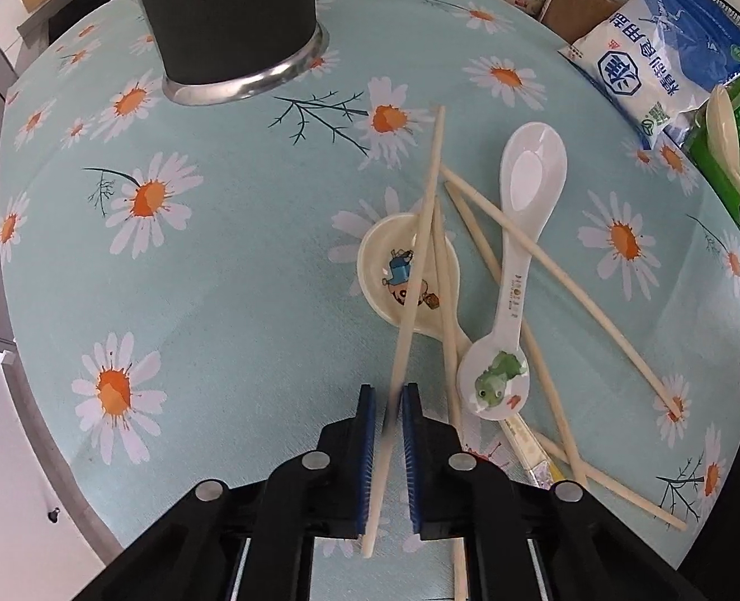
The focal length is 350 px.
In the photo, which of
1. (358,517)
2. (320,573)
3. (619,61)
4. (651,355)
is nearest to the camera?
(358,517)

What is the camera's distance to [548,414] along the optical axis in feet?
0.425

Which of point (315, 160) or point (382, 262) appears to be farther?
point (315, 160)

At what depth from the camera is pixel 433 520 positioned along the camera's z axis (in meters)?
0.064

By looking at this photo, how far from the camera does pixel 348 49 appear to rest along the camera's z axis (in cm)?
18.5

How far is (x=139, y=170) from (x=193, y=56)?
7.1 centimetres

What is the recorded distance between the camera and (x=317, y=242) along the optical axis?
14.6cm

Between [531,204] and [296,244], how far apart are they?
109 millimetres

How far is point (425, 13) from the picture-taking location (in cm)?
20.6

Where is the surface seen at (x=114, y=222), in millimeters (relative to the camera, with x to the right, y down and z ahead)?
(-138, -43, 145)

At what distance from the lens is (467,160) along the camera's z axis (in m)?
0.162

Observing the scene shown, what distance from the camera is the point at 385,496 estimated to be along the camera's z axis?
0.390ft

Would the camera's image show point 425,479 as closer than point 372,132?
Yes

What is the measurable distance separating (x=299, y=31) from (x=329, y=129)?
7.8 cm

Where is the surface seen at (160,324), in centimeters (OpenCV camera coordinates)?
(-9.3, 1.0, 13.3)

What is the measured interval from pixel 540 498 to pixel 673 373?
151 millimetres

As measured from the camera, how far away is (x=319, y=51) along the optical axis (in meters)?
0.183

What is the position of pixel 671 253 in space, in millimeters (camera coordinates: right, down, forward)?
(192, -32, 157)

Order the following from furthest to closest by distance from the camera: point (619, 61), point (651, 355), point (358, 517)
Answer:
point (619, 61) → point (651, 355) → point (358, 517)

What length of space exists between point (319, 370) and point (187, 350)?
0.058 m

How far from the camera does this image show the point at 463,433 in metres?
0.125

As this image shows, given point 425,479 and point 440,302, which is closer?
point 425,479

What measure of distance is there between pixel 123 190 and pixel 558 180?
0.230m
